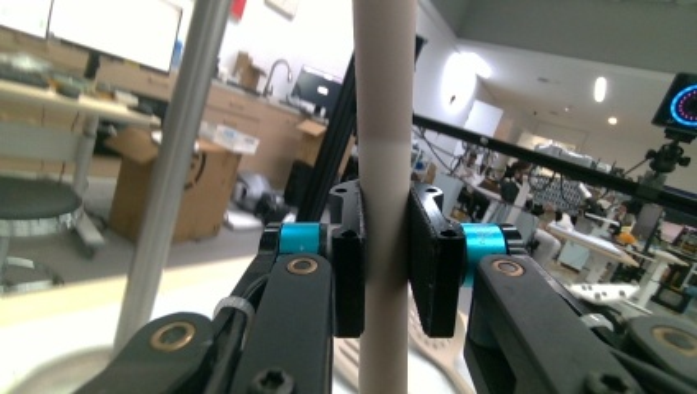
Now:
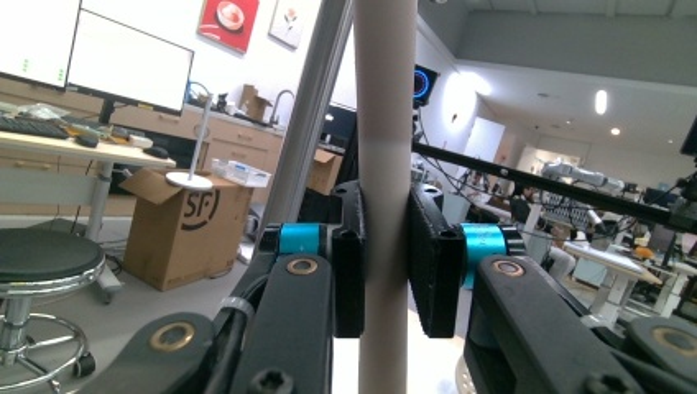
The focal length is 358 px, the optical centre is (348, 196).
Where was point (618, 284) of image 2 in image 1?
[597, 266]
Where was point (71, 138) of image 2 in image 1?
[52, 87]
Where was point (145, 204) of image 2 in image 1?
[130, 164]
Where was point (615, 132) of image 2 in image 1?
[612, 121]
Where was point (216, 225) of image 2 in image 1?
[202, 189]
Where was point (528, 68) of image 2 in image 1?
[529, 51]
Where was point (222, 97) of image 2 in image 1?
[215, 63]
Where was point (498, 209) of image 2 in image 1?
[490, 192]
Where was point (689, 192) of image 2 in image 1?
[658, 163]
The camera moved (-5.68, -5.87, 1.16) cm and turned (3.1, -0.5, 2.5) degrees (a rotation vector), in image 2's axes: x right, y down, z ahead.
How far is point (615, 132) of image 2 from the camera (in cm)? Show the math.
Match in image 1: (612, 121)
Lens distortion: small
Corrected for the turn = (612, 121) rotated by (-3.1, 0.5, -2.5) degrees = (611, 129)
Parallax in x = 611 - 615 = -4 px, too small to triangulate
Depth by eye ≈ 500.3 cm
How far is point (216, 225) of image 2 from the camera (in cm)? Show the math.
Match in image 1: (202, 189)
Lens distortion: small
Corrected for the turn = (202, 189) rotated by (-3.1, 0.5, -2.5) degrees = (206, 215)
Parallax in x = 206 - 216 = -10 px
Pixels from centre = 206 - 348 = -142 px
Depth = (focal length · move right - pixels from centre · move ahead) / parallax = (358 · (-5.68) - (-142) · 1.16) / (-10) = (-2033.44 - (-164.72)) / (-10) = -1868.72 / (-10) = 186.9 cm
